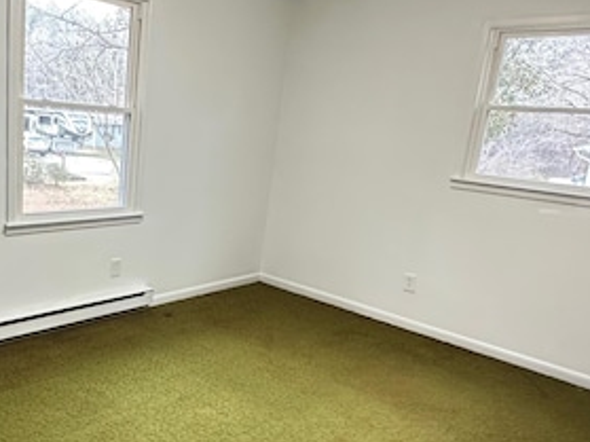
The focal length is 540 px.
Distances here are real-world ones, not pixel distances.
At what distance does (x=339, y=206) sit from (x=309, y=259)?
0.49 m

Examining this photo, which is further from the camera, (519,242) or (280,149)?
(280,149)

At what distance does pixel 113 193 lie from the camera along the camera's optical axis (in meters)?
3.22

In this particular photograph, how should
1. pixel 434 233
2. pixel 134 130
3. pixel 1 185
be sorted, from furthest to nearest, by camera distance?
pixel 434 233, pixel 134 130, pixel 1 185

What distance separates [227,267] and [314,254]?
2.22 ft

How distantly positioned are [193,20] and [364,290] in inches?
87.7

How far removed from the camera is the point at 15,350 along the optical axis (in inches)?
103

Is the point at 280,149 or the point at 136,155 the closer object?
the point at 136,155

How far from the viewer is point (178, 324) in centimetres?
339

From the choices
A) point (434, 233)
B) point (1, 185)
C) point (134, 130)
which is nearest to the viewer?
point (1, 185)

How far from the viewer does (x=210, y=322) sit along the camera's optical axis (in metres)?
3.51

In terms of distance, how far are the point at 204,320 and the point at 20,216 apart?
1.41 meters

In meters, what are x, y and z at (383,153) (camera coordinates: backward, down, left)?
(-3.96, -0.46, -0.54)

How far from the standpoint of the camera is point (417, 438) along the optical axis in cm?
254

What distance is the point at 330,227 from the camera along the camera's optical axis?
13.9 feet

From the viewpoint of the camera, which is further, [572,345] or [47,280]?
[572,345]

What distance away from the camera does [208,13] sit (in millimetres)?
3526

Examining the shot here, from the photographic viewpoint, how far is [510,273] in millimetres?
3608

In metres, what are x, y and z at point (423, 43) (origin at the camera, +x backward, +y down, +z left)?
(-3.76, -1.12, -0.74)

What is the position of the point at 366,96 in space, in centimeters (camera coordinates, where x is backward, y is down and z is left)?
(-398, -85, -43)

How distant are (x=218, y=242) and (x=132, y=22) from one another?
172 cm

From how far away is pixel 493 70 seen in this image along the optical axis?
359 cm

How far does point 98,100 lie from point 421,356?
2.48 meters
